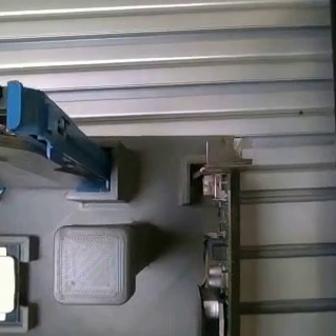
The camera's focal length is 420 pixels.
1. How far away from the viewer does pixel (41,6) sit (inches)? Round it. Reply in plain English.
From the viewpoint of this photo, pixel (41,6) is 13 inches away.
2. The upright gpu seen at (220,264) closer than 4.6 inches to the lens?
no
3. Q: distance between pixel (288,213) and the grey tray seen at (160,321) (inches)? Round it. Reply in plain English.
Measured point to point, pixel (288,213) and the grey tray seen at (160,321) are 5 inches apart.
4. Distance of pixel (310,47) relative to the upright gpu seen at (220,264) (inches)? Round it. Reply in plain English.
As the crow flies, the upright gpu seen at (220,264) to pixel (310,47) is 7 inches.
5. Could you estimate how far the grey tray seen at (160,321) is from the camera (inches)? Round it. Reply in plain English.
The grey tray seen at (160,321) sits 11 inches from the camera.
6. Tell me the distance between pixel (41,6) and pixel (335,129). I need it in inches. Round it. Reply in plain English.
As the crow flies, pixel (41,6) to pixel (335,129) is 9 inches.
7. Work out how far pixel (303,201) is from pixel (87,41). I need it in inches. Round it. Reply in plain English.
The vector from pixel (303,201) to pixel (87,41) has a length of 8 inches.
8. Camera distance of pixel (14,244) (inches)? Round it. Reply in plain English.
Pixel (14,244) lies at roughly 11 inches from the camera.
